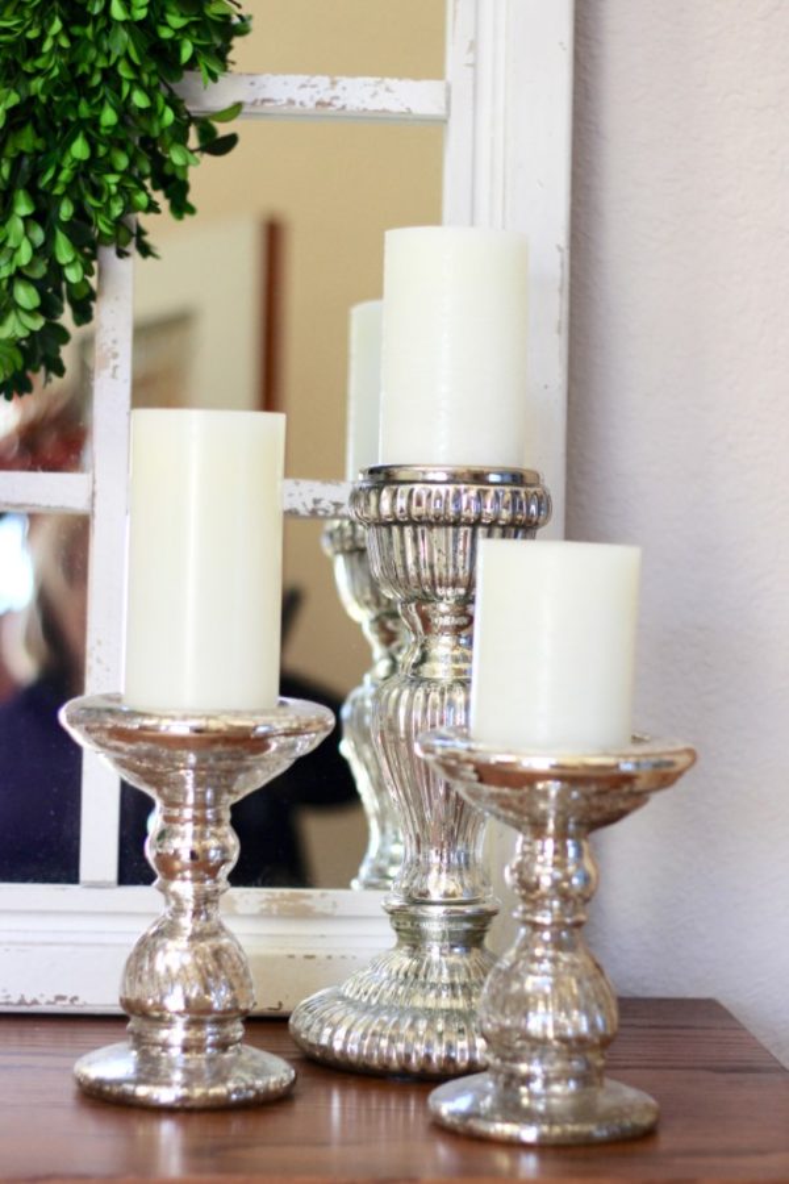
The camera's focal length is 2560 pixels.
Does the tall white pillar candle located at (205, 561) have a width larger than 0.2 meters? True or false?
False.
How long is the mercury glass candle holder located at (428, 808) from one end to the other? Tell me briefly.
Looks like 0.31 meters.
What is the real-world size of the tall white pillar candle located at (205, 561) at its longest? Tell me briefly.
Approximately 0.15 meters.
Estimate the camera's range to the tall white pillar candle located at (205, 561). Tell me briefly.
Roughly 1.23 meters.
